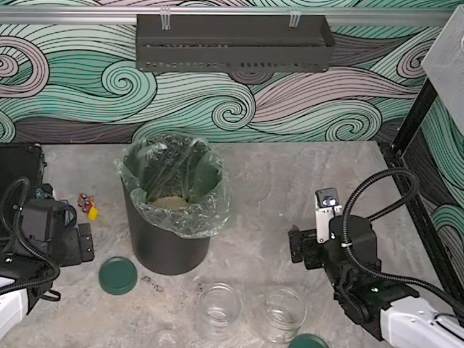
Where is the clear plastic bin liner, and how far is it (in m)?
(179, 184), 1.009 m
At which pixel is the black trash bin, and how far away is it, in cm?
(163, 250), 95.3 cm
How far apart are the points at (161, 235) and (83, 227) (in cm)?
14.2
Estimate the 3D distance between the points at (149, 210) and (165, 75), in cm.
44.2
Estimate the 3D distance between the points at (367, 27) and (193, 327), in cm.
76.4
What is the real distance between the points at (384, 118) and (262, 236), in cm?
51.0
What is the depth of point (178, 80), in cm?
112.1
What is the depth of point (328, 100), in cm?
117.7
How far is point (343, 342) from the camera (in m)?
0.89
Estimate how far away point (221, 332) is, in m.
0.87
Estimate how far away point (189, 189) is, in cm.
101.0
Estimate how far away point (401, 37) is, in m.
1.04
